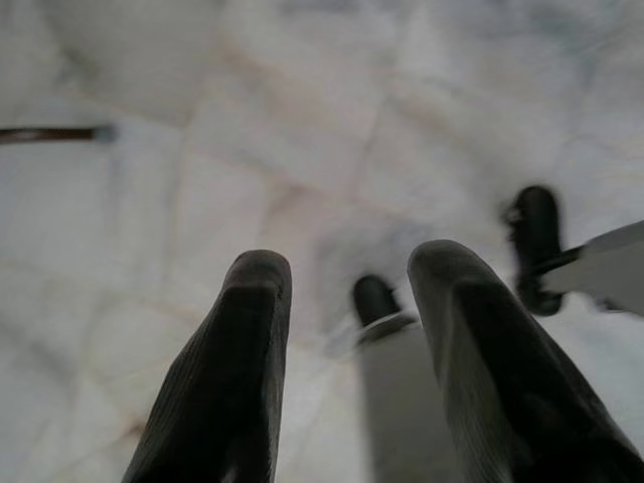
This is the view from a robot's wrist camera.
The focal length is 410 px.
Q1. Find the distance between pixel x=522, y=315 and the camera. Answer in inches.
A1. Estimated at 4.1 in.

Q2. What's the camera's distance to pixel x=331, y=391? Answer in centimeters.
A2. About 66.9 cm from the camera.

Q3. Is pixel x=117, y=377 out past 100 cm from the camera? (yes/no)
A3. no

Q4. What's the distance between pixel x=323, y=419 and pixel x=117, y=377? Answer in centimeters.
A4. Somewhere around 36.7 cm.

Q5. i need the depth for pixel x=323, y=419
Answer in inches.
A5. The depth is 26.6 in.

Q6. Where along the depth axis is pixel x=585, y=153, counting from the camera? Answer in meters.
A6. That's 0.607 m.

